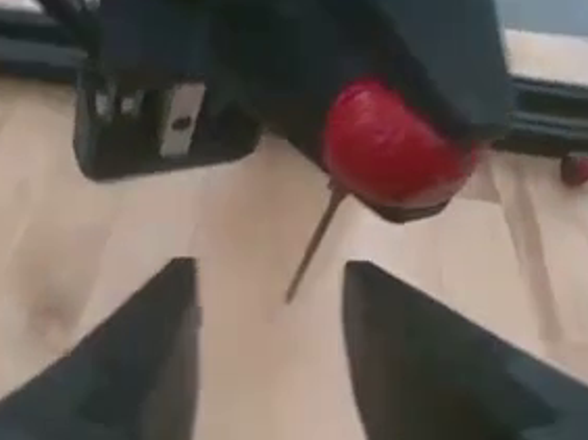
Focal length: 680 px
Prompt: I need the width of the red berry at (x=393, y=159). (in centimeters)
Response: Best guess: 1.5 cm.

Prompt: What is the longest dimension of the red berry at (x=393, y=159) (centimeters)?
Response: I make the red berry at (x=393, y=159) about 2.2 cm.

